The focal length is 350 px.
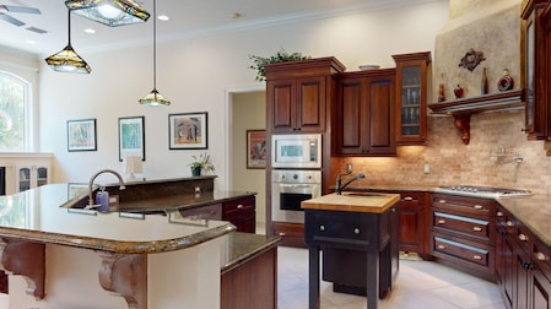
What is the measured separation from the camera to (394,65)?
194 inches

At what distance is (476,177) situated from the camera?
426cm

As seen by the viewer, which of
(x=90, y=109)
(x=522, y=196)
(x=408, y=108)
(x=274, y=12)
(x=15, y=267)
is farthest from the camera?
(x=90, y=109)

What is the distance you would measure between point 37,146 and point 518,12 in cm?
904

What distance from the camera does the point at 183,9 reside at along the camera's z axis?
549 centimetres

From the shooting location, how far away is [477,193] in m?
3.54

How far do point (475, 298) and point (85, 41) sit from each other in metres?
7.69

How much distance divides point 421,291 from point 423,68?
2.68 m

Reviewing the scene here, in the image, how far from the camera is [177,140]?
6569 mm

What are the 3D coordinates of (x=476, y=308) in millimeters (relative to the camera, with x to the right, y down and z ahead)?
(1751, 1337, 2900)

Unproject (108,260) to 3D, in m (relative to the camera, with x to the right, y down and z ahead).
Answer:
(-0.52, 0.34, 1.13)

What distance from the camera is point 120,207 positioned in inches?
129

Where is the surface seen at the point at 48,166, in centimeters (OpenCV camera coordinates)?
(-488, 26, 782)

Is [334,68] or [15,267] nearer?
[15,267]

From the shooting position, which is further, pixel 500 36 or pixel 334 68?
pixel 334 68

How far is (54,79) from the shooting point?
7875mm

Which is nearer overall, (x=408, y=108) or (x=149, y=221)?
(x=149, y=221)

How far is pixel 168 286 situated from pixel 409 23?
4857 mm

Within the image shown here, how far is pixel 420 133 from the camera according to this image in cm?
436

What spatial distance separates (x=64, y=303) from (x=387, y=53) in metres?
4.79

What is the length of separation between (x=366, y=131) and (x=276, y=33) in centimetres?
231

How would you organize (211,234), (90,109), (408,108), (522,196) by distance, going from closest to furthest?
(211,234) → (522,196) → (408,108) → (90,109)

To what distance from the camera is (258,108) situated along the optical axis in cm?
726
